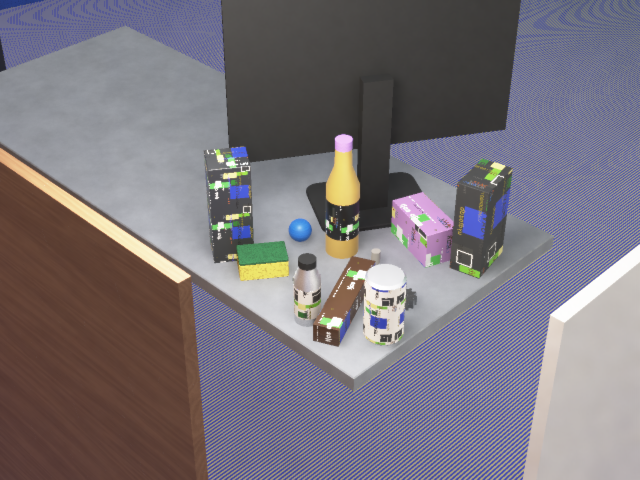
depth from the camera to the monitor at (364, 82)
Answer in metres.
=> 1.87
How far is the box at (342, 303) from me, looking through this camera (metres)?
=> 1.76
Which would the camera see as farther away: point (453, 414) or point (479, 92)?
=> point (453, 414)
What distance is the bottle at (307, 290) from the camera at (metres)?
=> 1.72
